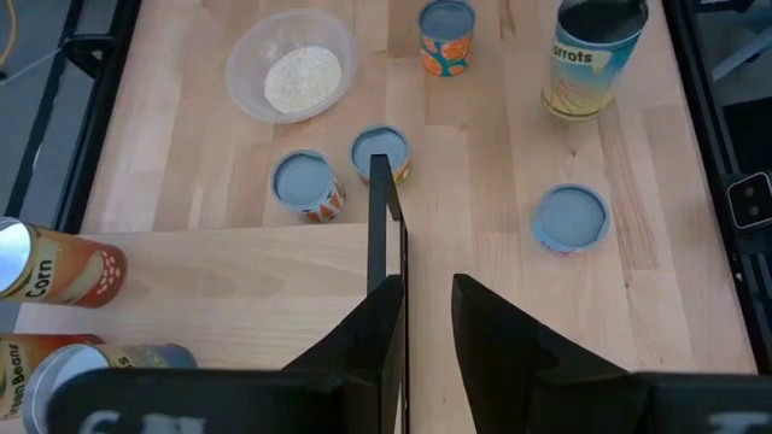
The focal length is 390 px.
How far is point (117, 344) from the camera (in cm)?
37.7
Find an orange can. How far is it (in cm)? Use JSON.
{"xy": [63, 269], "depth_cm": 33.2}
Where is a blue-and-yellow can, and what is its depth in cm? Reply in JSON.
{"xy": [598, 29], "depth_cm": 31.3}
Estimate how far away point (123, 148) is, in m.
0.506
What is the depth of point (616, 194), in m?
0.398
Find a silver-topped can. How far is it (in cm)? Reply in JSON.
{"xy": [306, 187], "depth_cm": 39.2}
